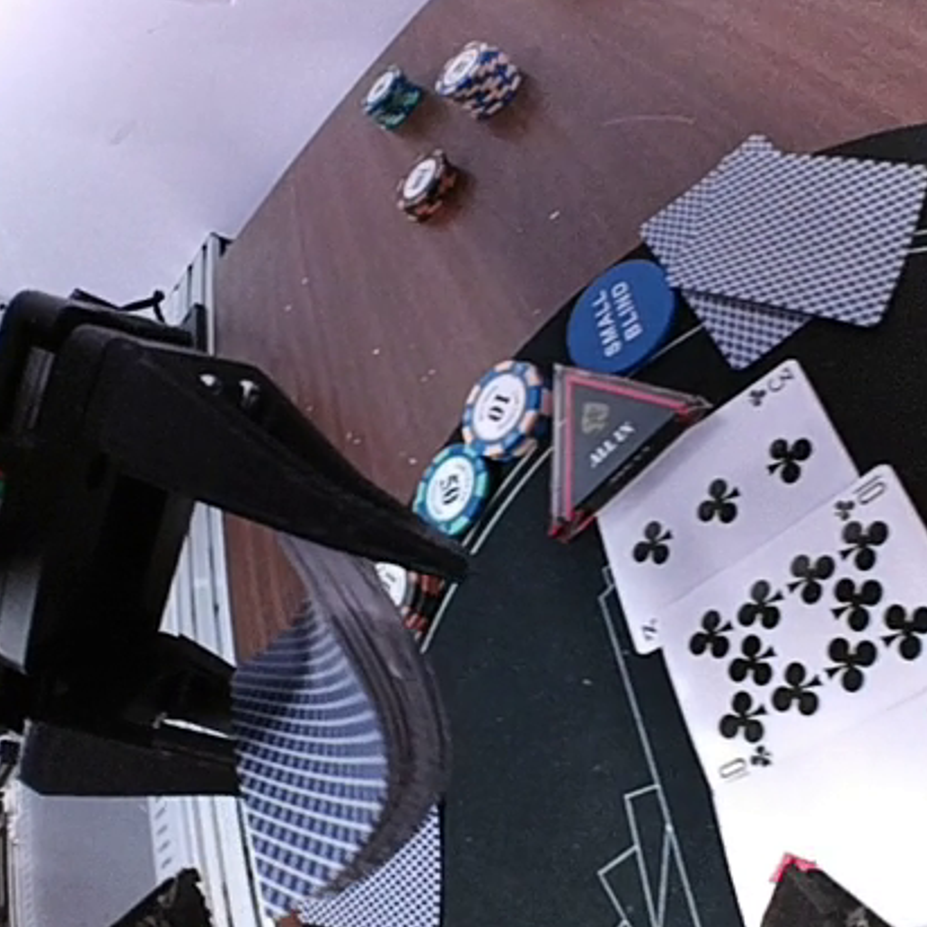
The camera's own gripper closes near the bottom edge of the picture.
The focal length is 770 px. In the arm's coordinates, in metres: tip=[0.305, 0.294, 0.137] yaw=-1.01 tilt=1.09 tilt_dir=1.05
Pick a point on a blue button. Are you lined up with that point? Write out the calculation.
Blue button: pixel (619, 328)
Where the gripper would land, going straight down: (805, 881)
Error right in the image ≈ -0.034 m
Error up in the image ≈ 0.192 m
Image right, in the arm's axes = (cos(yaw), sin(yaw)) = (cos(-1.01), sin(-1.01)) = (0.532, -0.847)
Image up, in the arm's axes = (-sin(yaw), cos(yaw)) = (0.847, 0.532)
Move = error right * image right + error up * image up = -0.034 * (0.532, -0.847) + 0.192 * (0.847, 0.532) = (0.145, 0.131) m
New position = tip + move = (0.305, 0.294) + (0.145, 0.131) = (0.450, 0.425) m
Length of the move = sqrt(0.145^2 + 0.131^2) = 0.195 m
Lined up (within 0.02 m)? 0.195 >= 0.02, so no
